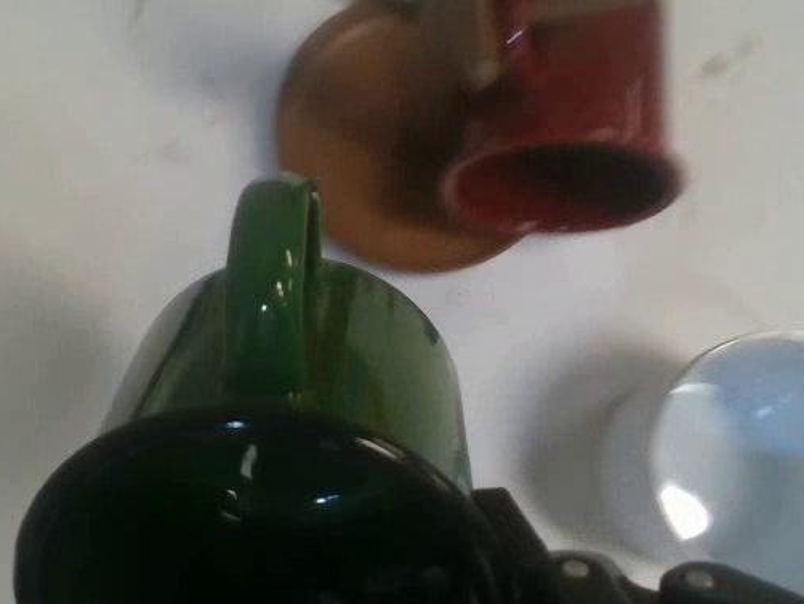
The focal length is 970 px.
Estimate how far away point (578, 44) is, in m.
0.368
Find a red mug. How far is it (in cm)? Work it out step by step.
Position in the image: (609, 164)
Edge pixels: (468, 118), (663, 109)
Size in the image = √((663 − 468)² + (118 − 109)²) = 195 px
Real size ≈ 7.5 cm
Distance from the camera = focal length × real size / size in the image = 970 × 7.5 / 195 = 37.3 cm
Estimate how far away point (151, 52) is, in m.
0.501
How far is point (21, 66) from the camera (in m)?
0.502
